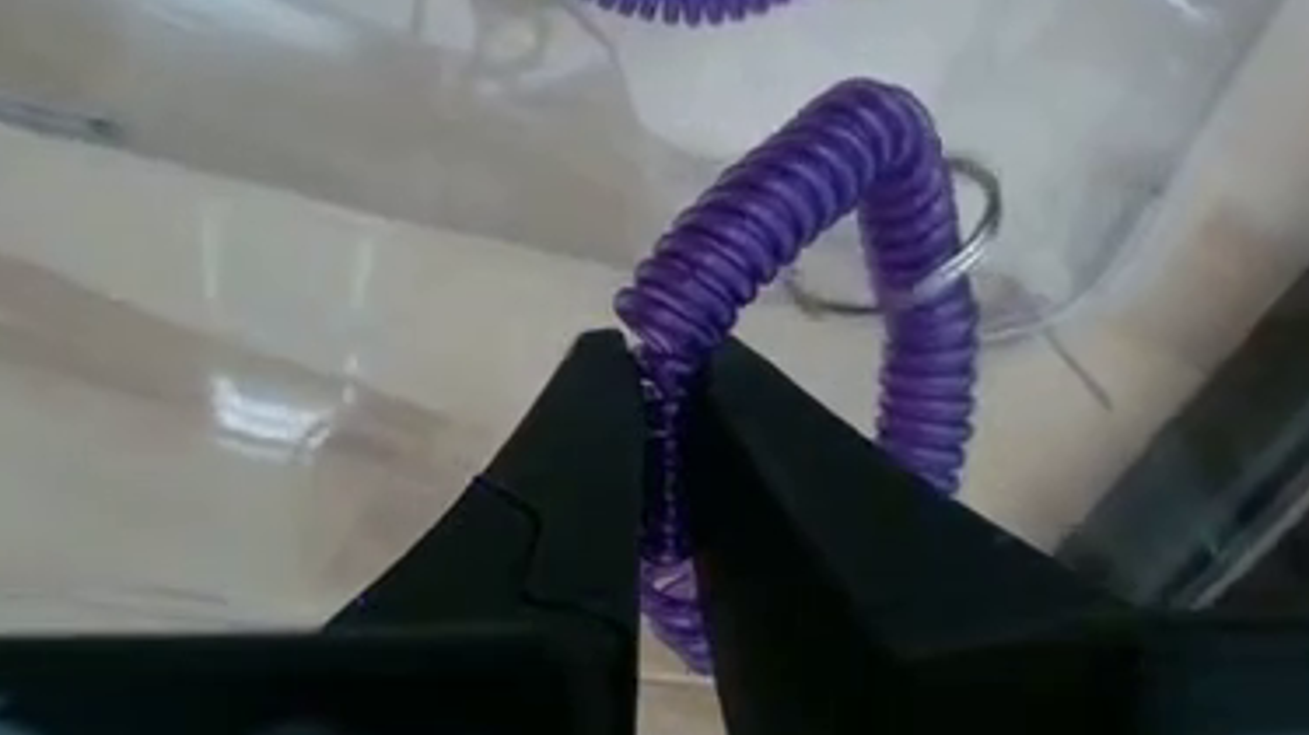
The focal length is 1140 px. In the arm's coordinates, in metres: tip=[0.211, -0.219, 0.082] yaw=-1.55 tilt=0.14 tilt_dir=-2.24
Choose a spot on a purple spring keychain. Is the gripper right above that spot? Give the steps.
Purple spring keychain: pixel (806, 225)
Going straight down, the gripper lands at: (578, 70)
Offset right in the image ≈ 0.011 m
Offset up in the image ≈ 0.016 m (measured in the arm's xy plane; from this camera angle, the point appears below the landing spot)
Image right, in the arm's axes = (cos(yaw), sin(yaw)) = (cos(-1.55), sin(-1.55)) = (0.021, -1.000)
Image up, in the arm's axes = (-sin(yaw), cos(yaw)) = (1.000, 0.021)
Move = offset right · image right + offset up · image up = 0.011 · (0.021, -1.000) + 0.016 · (1.000, 0.021) = (0.016, -0.011) m
New position = tip + move = (0.211, -0.219) + (0.016, -0.011) = (0.227, -0.230) m
Length of the move = √(0.016² + (-0.011)²) = 0.019 m
Lined up (within 0.02 m)? 0.019 < 0.02, so yes
